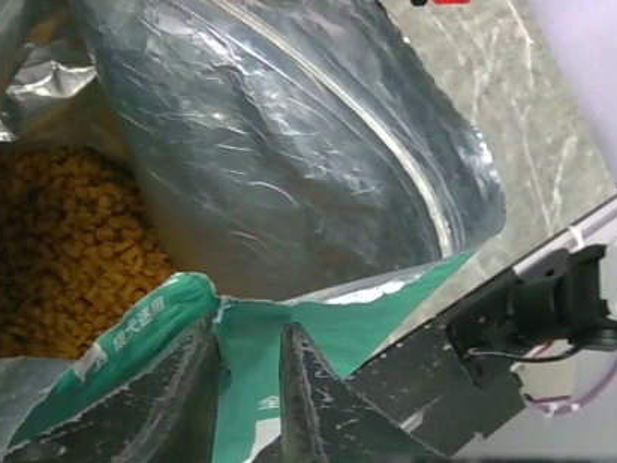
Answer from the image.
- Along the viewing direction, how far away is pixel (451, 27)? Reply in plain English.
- The distance from the camera to pixel (451, 27) comes out to 732 millimetres.
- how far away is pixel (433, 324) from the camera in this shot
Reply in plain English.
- The range from the camera to pixel (433, 324) is 622 millimetres.
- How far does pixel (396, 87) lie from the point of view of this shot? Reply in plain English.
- The distance from the camera to pixel (396, 87) is 150 millimetres.
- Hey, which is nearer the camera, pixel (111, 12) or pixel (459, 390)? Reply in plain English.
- In the comparison between pixel (111, 12) and pixel (459, 390), the closer to the camera is pixel (111, 12).
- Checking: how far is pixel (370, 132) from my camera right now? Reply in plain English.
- From the lens, pixel (370, 132) is about 152 millimetres away.
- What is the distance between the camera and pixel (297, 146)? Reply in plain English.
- In camera coordinates, pixel (297, 146) has a depth of 164 millimetres.
